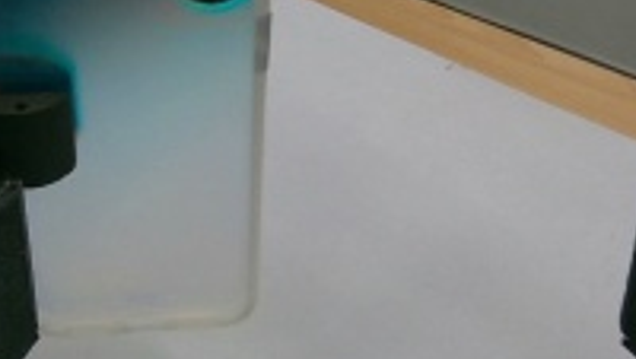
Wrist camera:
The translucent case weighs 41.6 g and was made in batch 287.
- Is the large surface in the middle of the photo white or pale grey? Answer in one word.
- Yes
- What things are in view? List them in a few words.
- Translucent phone case, white surface, wooden edge, dark gripper parts
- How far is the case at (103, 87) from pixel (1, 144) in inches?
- 1.1 inches
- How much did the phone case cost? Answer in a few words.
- Can't tell from the photo
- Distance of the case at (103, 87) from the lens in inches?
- 6.7 inches
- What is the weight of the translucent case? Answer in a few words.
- 41.6 g
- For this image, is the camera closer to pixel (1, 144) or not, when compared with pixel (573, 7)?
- yes
